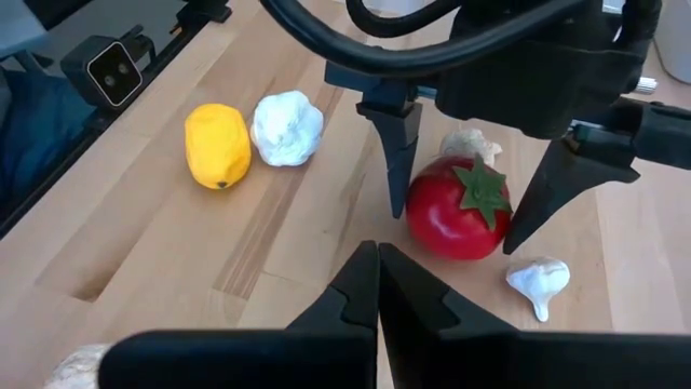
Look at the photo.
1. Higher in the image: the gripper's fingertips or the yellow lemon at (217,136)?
the yellow lemon at (217,136)
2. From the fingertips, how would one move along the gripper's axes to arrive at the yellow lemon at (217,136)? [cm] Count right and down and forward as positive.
-10.4, -0.8, 15.3
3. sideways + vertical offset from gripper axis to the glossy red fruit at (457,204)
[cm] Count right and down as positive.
5.3, 2.1
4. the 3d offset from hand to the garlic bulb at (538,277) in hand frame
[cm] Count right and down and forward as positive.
10.5, 6.5, 8.6
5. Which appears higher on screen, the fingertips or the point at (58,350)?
the fingertips
